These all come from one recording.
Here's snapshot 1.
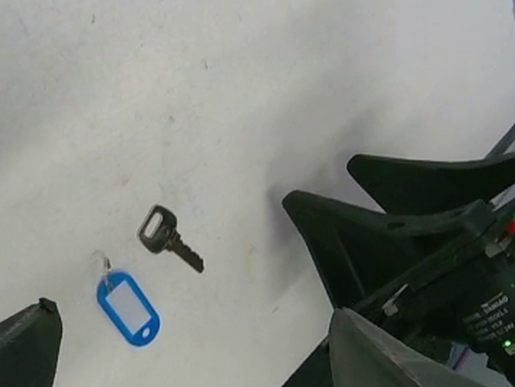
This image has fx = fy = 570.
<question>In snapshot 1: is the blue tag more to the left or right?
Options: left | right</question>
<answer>left</answer>
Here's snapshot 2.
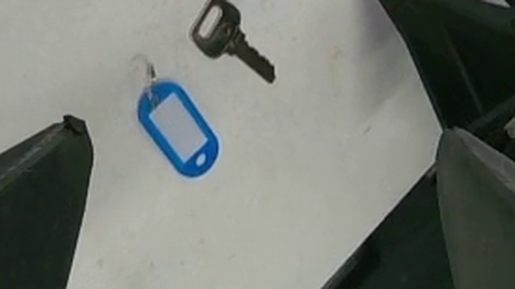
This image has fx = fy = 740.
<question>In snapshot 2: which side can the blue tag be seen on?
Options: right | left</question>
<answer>left</answer>
